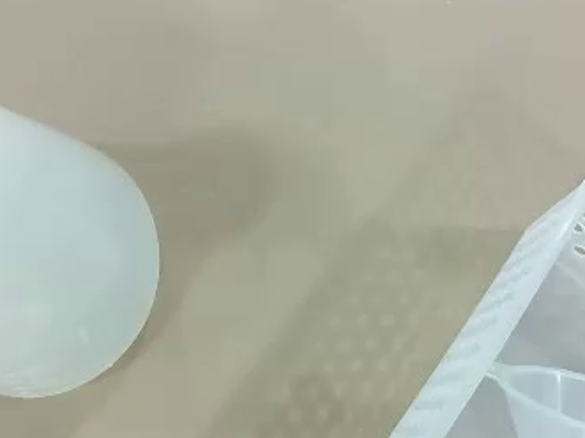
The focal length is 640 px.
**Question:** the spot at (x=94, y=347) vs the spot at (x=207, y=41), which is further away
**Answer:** the spot at (x=207, y=41)

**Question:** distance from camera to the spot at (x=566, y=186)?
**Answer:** approx. 28.5 centimetres

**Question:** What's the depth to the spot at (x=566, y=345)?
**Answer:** approx. 26.8 centimetres

